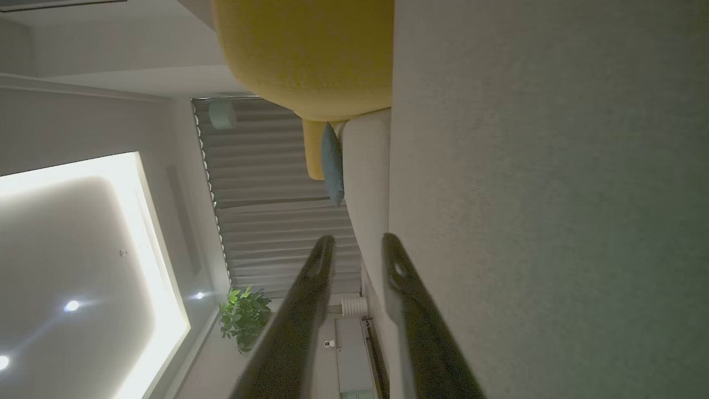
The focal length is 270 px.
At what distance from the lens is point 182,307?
132.13 inches

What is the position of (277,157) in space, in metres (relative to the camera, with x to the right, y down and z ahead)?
(-1.078, -0.904, 3.796)

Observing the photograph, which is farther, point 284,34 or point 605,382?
point 284,34

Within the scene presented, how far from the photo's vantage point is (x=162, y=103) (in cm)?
326.7

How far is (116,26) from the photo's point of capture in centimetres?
151.6

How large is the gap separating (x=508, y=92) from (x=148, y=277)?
12.146 feet

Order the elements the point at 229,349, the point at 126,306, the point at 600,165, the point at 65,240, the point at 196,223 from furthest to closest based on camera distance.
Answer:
1. the point at 196,223
2. the point at 229,349
3. the point at 126,306
4. the point at 65,240
5. the point at 600,165

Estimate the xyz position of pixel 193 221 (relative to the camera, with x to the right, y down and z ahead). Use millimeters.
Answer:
(-2337, -7, 3916)

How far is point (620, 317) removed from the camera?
104 millimetres

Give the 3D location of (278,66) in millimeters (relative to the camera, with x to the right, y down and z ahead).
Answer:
(-140, -285, 494)

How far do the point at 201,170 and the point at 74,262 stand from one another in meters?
1.949

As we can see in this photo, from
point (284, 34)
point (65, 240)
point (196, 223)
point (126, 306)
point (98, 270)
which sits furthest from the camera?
point (196, 223)

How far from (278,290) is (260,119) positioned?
8.547 ft

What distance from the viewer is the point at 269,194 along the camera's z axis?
395.2 centimetres

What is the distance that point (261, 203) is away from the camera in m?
3.971

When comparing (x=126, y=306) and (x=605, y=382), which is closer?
(x=605, y=382)

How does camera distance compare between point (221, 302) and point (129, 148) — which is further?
point (221, 302)

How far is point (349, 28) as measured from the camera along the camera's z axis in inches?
18.65

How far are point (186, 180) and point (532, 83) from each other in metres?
4.388

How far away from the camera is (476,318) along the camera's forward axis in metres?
0.195

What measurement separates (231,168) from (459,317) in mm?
4086

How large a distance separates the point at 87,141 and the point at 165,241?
4.602 ft

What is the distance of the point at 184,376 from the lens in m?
3.078
